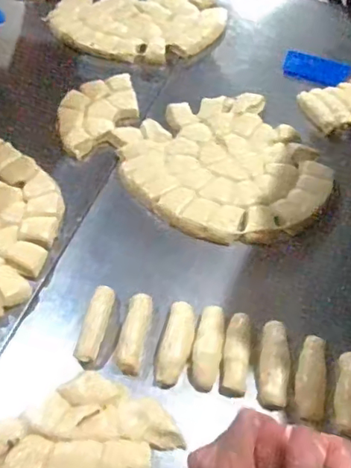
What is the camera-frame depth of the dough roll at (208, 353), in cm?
65.5
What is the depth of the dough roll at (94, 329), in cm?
68.1
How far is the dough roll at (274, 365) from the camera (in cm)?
64.4
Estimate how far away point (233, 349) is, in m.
0.64
